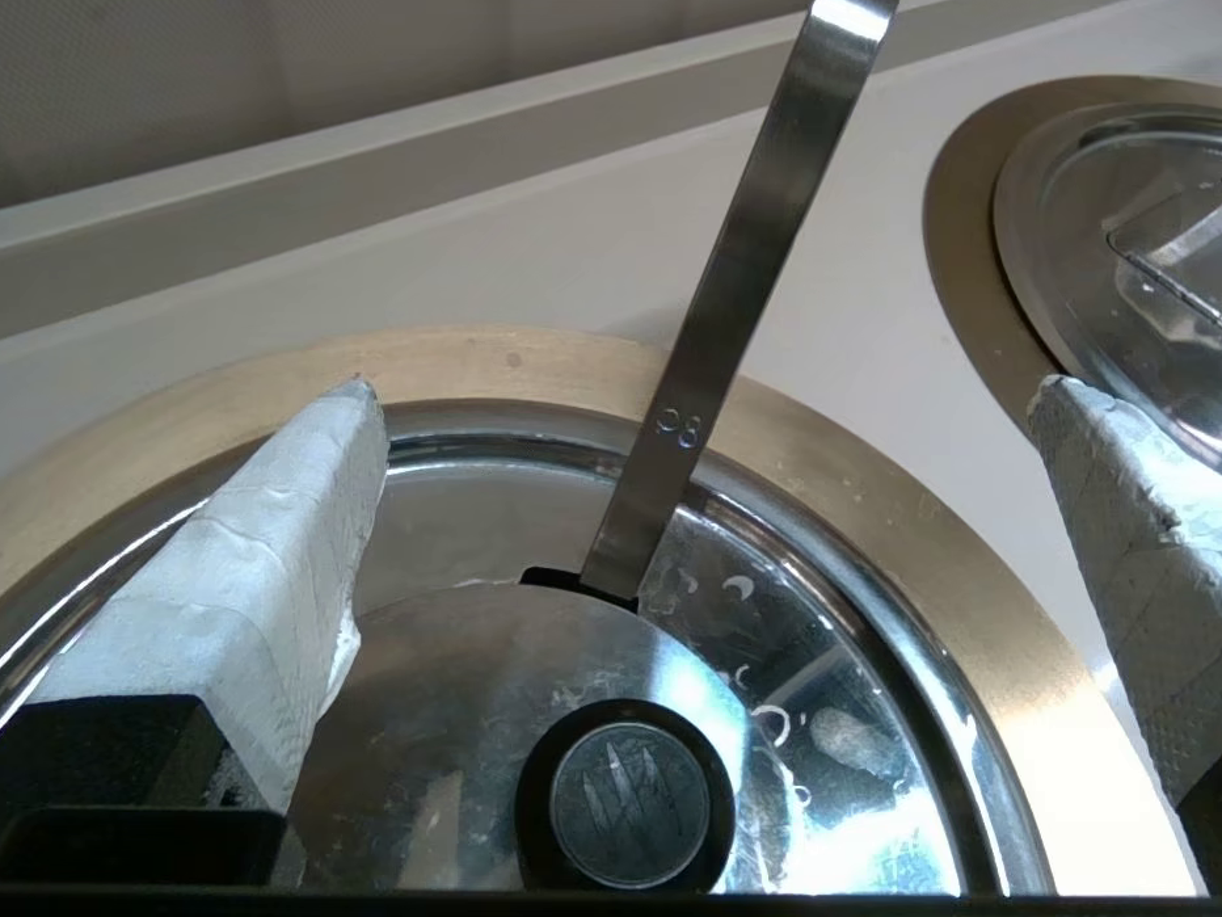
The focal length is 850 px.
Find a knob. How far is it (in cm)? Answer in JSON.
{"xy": [626, 798], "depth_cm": 16.7}
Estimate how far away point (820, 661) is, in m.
0.211
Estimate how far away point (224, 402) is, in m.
0.226
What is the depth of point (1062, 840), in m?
0.191
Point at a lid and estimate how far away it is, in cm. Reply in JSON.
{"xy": [425, 722], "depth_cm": 19.1}
